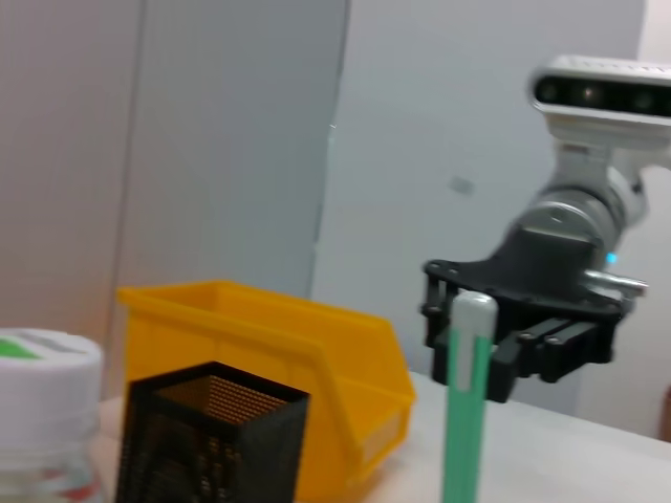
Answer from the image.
Pixel x=577, y=431: less than 100 cm from camera? Reply YES or NO. -> YES.
how far away is pixel x=635, y=342 from the camera in this shot
Answer in a sentence. -> That's 258.7 cm.
Pixel x=633, y=452 closer than 200 cm to the lens? Reply YES or NO. -> YES.
what is distance of pixel x=63, y=325 to the camera
Tell me briefly. -> 54.6 cm, roughly.
Can you tell how far pixel x=624, y=395 is from the camera? Tell me briefly. -> 261.3 cm from the camera.
quick q: pixel x=110, y=433 under 100 cm from the cam? Reply YES or NO. -> YES.
depth from camera for pixel x=414, y=316
Tell me briefly. -> Somewhere near 95.4 cm.
